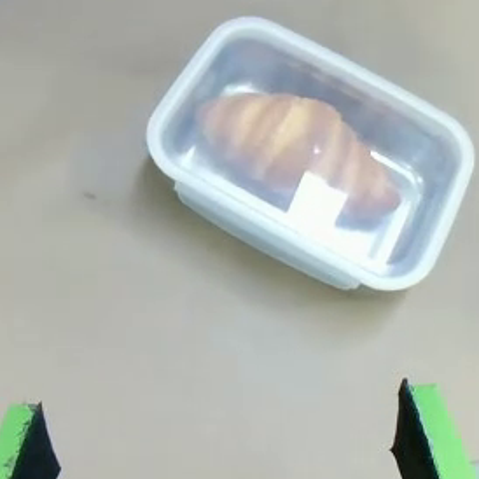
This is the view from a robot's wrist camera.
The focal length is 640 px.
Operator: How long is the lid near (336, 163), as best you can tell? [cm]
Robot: I make the lid near (336, 163) about 19.5 cm.
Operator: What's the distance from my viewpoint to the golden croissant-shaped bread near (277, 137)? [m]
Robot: That's 0.406 m.
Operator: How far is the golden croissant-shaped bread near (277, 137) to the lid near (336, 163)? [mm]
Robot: Close to 42 mm.
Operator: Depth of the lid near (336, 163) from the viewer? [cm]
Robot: About 40.5 cm from the camera.
